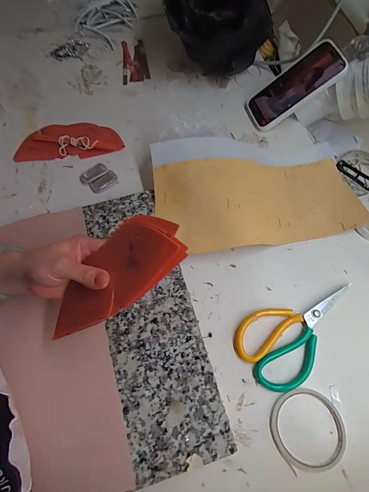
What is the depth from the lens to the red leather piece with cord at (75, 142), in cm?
51.6
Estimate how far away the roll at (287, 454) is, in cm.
34.1
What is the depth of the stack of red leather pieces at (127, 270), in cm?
28.6
